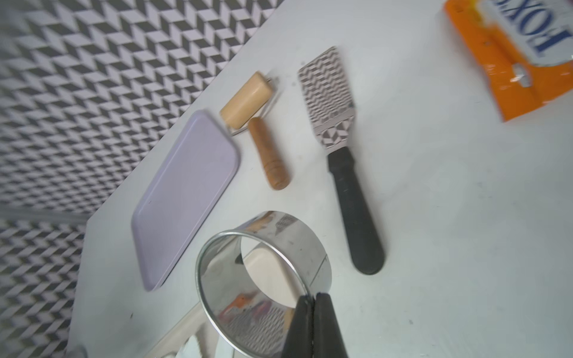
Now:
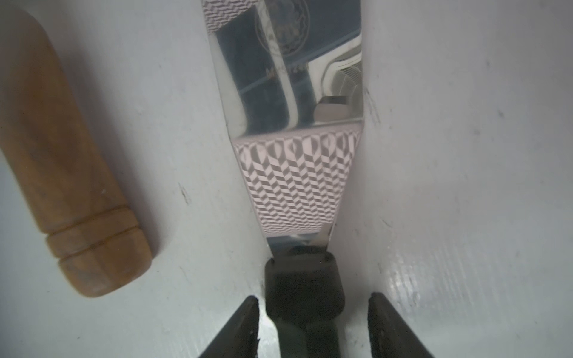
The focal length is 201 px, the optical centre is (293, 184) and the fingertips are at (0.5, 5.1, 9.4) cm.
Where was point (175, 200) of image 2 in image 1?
[296, 160]
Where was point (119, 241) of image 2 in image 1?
[280, 166]
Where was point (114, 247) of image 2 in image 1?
[280, 170]
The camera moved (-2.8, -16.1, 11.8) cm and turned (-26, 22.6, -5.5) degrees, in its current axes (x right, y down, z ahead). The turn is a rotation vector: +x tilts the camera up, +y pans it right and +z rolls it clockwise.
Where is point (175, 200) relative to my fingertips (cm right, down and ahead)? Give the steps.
Same point in image 1: (296, 160)
Lens distortion: small
Corrected for the turn = (296, 160) rotated by (26, -22.6, 5.5) degrees = (212, 42)
Shift in y = 42 - 200 = -158 px
Pixels from centre = 42 - 184 = -142 px
Depth = (focal length * move down - pixels from centre * move ahead) / shift = (201 * (-16.1) - (-142) * 11.8) / (-158) = (-3236.1 - (-1675.6)) / (-158) = -1560.5 / (-158) = 9.9 cm
Right of the camera = (x - centre x) * depth / focal length = (175 - 293) * 9.9 / 201 = -5.8 cm
Down from the camera = (y - centre y) * depth / focal length = (200 - 184) * 9.9 / 201 = 0.8 cm
From the fingertips = (right, down, depth) - fingertips = (-5.8, 0.8, 9.9) - (0.5, 5.1, 9.4) = (-6.3, -4.3, 0.5) cm
If I closed now, would that point be between the fingertips? no
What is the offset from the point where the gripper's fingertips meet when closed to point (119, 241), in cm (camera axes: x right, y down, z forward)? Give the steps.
Same point in image 1: (280, 166)
Lens distortion: small
Corrected for the turn = (280, 166) rotated by (26, -22.6, 5.5) degrees = (189, 46)
Shift in y = 46 - 241 = -195 px
Pixels from centre = 46 - 184 = -138 px
Depth = (focal length * move down - pixels from centre * move ahead) / shift = (201 * (-16.1) - (-138) * 11.8) / (-195) = (-3236.1 - (-1628.4)) / (-195) = -1607.7 / (-195) = 8.2 cm
Right of the camera = (x - centre x) * depth / focal length = (119 - 293) * 8.2 / 201 = -7.1 cm
Down from the camera = (y - centre y) * depth / focal length = (241 - 184) * 8.2 / 201 = 2.3 cm
From the fingertips = (right, down, depth) - fingertips = (-7.1, 2.3, 8.2) - (0.5, 5.1, 9.4) = (-7.6, -2.8, -1.2) cm
If I closed now, would that point be between the fingertips? no
